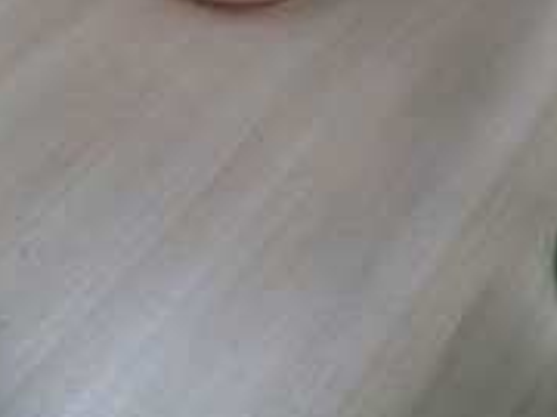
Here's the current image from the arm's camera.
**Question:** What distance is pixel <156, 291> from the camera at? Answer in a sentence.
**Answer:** Along the camera's viewing axis, pixel <156, 291> is 10.6 centimeters out.

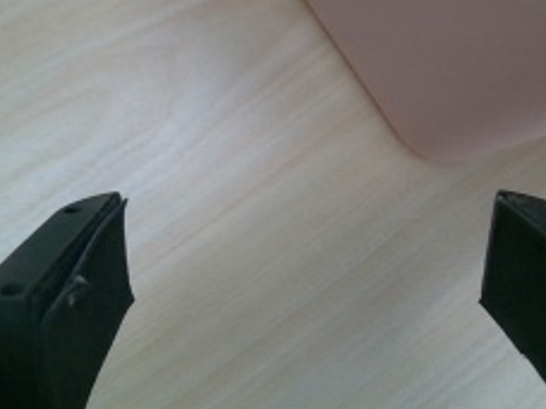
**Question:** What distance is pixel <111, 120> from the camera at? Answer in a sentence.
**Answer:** Along the camera's viewing axis, pixel <111, 120> is 18.7 centimeters out.

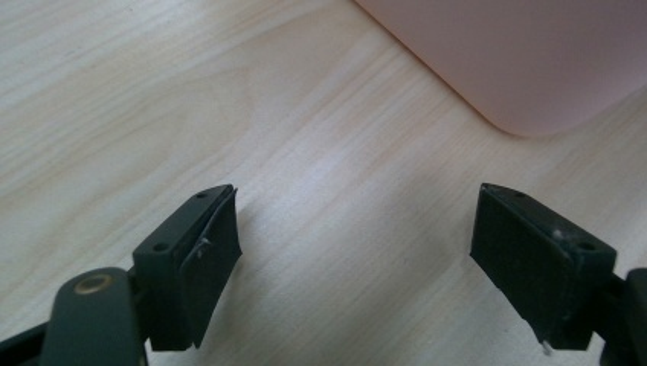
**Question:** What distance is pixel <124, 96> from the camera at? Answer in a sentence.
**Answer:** Along the camera's viewing axis, pixel <124, 96> is 12.0 centimeters out.

